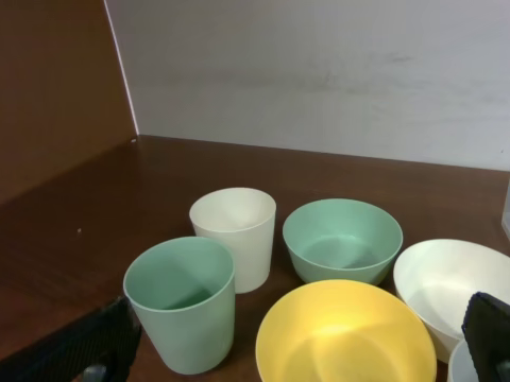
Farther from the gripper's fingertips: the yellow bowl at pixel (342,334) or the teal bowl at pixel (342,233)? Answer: teal bowl
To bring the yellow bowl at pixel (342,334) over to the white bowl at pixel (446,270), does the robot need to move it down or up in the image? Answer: up
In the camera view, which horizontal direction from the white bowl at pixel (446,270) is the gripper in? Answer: left
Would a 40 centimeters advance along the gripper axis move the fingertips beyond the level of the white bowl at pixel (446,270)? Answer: yes
